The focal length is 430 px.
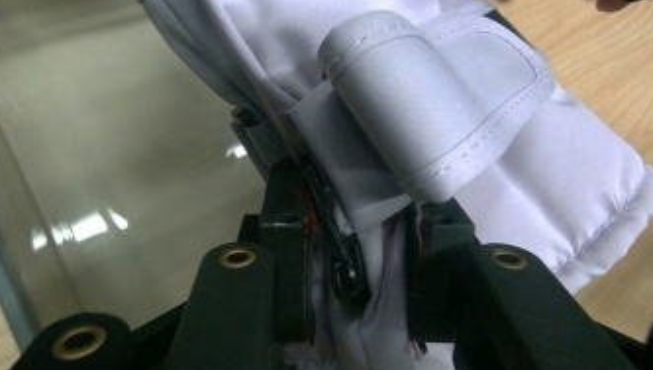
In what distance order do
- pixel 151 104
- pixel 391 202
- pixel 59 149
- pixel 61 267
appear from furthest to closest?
pixel 151 104
pixel 59 149
pixel 61 267
pixel 391 202

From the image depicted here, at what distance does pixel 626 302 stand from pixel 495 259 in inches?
11.65

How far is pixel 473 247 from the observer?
0.078 m

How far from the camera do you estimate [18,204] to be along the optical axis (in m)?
0.193

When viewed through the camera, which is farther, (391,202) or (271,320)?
(391,202)

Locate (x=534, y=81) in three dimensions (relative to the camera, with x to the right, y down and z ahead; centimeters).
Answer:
(4.6, -2.3, 9.6)

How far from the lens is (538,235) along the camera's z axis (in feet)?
0.334

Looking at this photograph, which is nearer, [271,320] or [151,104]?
[271,320]

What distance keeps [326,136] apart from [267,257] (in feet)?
0.090

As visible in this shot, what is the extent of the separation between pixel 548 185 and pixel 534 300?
51 millimetres

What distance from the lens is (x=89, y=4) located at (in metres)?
0.252

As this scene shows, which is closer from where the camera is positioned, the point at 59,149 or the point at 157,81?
the point at 59,149

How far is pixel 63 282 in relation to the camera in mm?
188

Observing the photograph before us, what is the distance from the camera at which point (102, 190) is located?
8.31 inches

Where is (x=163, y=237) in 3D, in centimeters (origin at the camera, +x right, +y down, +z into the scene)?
(-8.3, 2.7, 21.2)

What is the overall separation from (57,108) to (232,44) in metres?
0.182

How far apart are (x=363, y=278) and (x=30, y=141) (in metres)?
0.202

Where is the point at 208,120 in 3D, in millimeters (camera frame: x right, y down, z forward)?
(-70, -38, 249)

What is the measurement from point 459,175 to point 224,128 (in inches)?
7.75

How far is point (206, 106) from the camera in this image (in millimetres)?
252

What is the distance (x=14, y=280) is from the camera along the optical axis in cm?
11.8

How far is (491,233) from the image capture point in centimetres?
10.1

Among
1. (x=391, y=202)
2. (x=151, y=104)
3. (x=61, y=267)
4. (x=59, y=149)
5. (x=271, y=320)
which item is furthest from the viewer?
(x=151, y=104)
